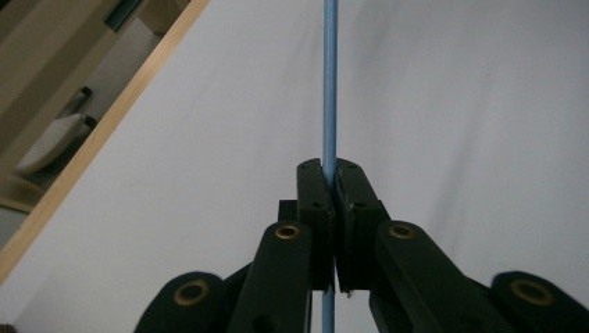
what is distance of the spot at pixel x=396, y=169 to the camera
Looks like 8.3 in.

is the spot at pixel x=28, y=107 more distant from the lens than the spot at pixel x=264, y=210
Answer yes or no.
yes

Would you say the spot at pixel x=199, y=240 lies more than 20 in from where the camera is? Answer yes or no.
no

